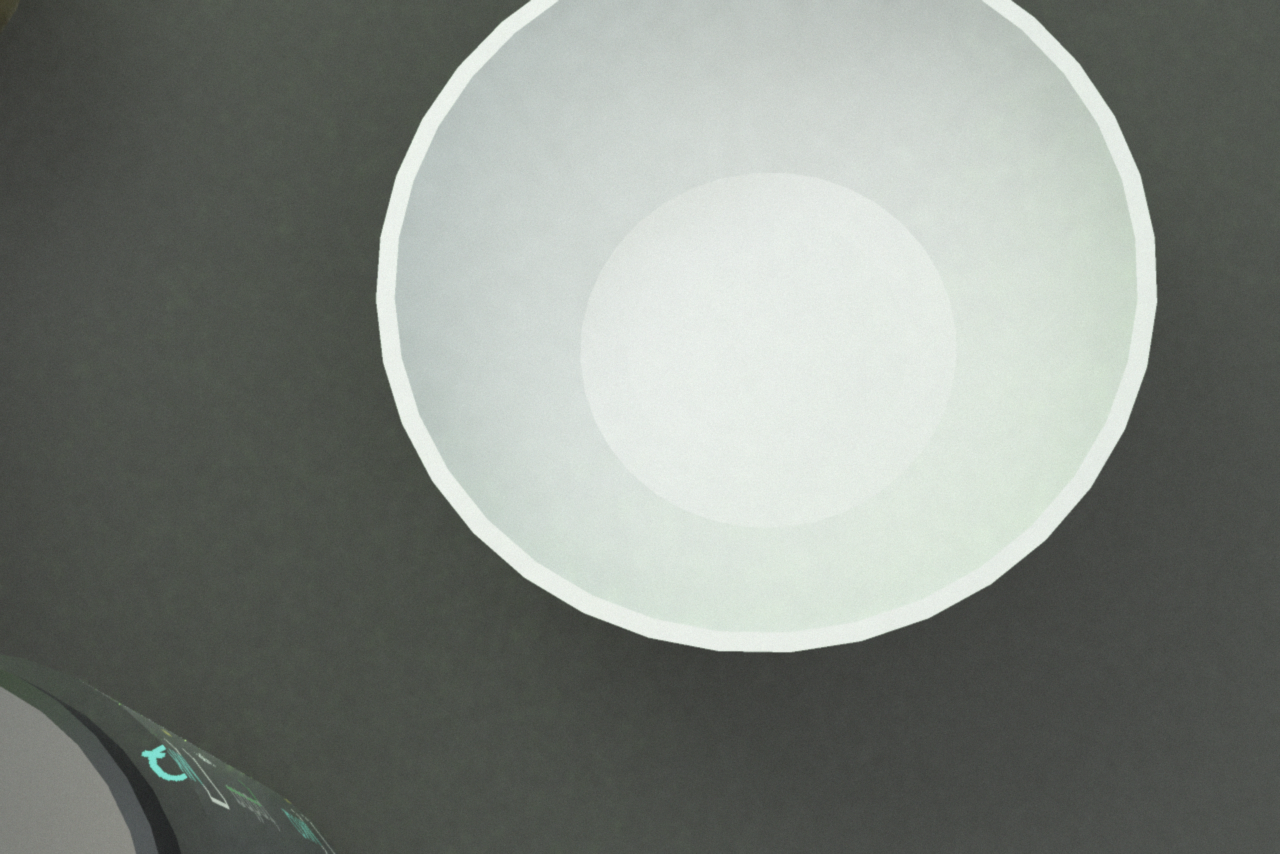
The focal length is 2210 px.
> Kindly provide the distance between point (176, 146) and the bowl near (766, 306). No need to be exact. Reply in plain English.
The Euclidean distance from point (176, 146) to the bowl near (766, 306) measures 5 inches.
> how far away is point (259, 257) from the camera in this shot
No need to be exact. Reply in plain English.
Looking through the camera, point (259, 257) is about 16 inches away.
> Need depth of point (330, 266) from the camera. No need to be exact. Reply in plain English.
Measured from the camera, point (330, 266) is 16 inches away.
> If I drew a straight line from point (206, 847) to point (694, 67), how long would it be? No need to be exact. Reply in plain English.
Point (694, 67) lies at a distance from point (206, 847) of about 7 inches.
> the depth at the bowl near (766, 306)? No need to be exact. Reply in plain English.
The bowl near (766, 306) appears at a camera distance of 16 inches.
> Depth to point (176, 146), please. No need to be exact. Reply in plain English.
Point (176, 146) appears at a camera distance of 16 inches.
> When you look at this photo, can you tell me which of the two, point (206, 847) or point (1003, 346), is positioned farther away from the camera that took it? Reply in plain English.
Seen from the camera, of point (206, 847) and point (1003, 346) the further one is point (1003, 346).
> Depth to point (729, 492), please. No need to be exact. Reply in plain English.
The camera sees point (729, 492) at a depth of 15 inches.
